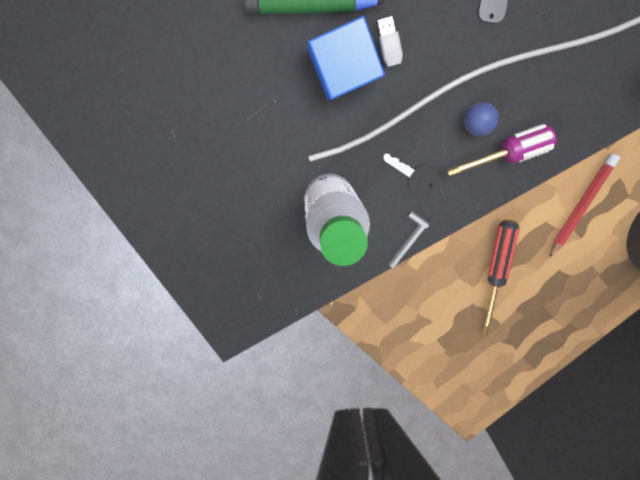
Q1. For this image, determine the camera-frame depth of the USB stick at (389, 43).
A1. Relative to the camera, the USB stick at (389, 43) sits at a depth of 0.355m.

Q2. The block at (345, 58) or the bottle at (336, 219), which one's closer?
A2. When the bottle at (336, 219) and the block at (345, 58) are compared by distance to the camera, the closer is the bottle.

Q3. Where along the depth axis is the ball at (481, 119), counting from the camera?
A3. The ball at (481, 119) lies at roughly 0.360m from the camera.

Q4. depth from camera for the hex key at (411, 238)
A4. Seen from the camera, the hex key at (411, 238) lies at a depth of 0.411m.

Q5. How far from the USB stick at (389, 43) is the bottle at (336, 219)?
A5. The real-world distance between the bottle at (336, 219) and the USB stick at (389, 43) is approximately 0.172m.

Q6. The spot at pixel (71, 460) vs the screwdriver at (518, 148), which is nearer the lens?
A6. Of the spot at pixel (71, 460) and the screwdriver at (518, 148), the camera is closer to the screwdriver at (518, 148).

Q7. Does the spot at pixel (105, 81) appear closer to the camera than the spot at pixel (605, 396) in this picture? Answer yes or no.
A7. Yes

